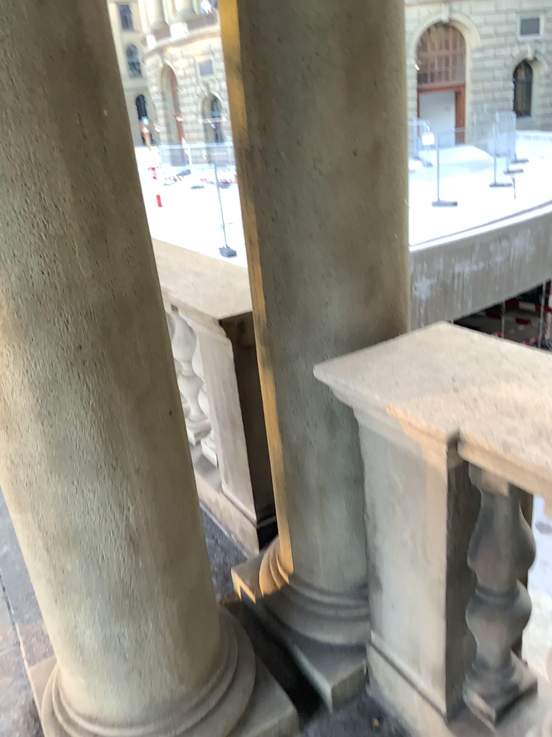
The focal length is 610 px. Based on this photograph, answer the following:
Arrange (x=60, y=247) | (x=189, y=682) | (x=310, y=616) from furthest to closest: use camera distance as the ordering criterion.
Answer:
(x=310, y=616) > (x=189, y=682) > (x=60, y=247)

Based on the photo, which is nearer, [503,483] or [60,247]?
[60,247]

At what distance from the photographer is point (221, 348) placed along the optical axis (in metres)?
2.01

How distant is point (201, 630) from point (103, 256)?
3.10 ft

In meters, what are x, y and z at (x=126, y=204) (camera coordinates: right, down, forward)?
(-0.27, -0.29, 1.13)

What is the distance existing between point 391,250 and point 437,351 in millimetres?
276

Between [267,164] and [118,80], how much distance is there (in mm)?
372

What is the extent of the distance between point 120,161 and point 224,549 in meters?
1.59

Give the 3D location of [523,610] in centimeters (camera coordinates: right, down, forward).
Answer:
(53, 53, 130)

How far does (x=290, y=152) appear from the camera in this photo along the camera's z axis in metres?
1.31

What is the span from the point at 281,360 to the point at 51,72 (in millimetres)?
817

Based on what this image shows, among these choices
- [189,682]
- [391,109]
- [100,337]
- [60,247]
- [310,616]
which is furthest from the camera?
[310,616]

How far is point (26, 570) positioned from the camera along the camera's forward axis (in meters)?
1.36

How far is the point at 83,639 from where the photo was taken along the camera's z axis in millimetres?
1369

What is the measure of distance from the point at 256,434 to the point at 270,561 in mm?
397

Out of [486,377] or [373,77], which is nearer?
[486,377]

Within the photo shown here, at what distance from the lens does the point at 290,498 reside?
1761 millimetres

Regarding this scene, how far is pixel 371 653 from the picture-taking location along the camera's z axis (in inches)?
64.5

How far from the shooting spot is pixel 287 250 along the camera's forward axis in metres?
1.40

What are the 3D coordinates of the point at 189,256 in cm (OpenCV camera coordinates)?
(-31, -38, 223)

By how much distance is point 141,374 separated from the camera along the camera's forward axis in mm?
1214

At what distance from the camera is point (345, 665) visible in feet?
5.46

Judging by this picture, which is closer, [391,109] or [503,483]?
[503,483]
